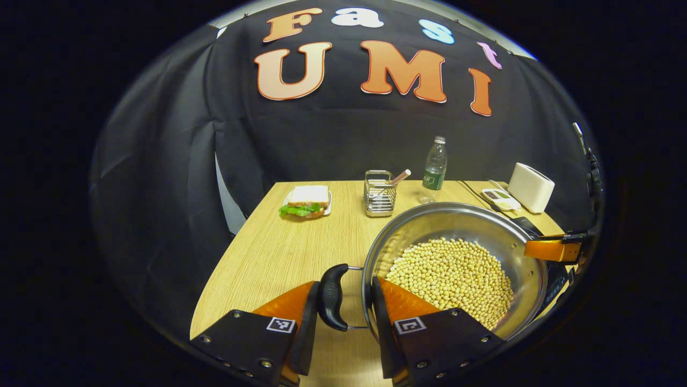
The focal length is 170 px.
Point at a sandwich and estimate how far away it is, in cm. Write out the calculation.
Position in the image: (308, 200)
Edge pixels: (287, 201), (328, 201)
Size in the image = 328 - 287 = 41 px
Real size ~ 10.8 cm
Depth = focal length * real size / size in the image = 170 * 10.8 / 41 = 44.8 cm
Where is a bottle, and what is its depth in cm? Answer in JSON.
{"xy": [435, 165], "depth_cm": 43.8}
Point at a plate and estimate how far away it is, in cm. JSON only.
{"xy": [328, 210], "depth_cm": 46.5}
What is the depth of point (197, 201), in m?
0.52
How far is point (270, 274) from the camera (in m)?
0.28
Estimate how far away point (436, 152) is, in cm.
42.8
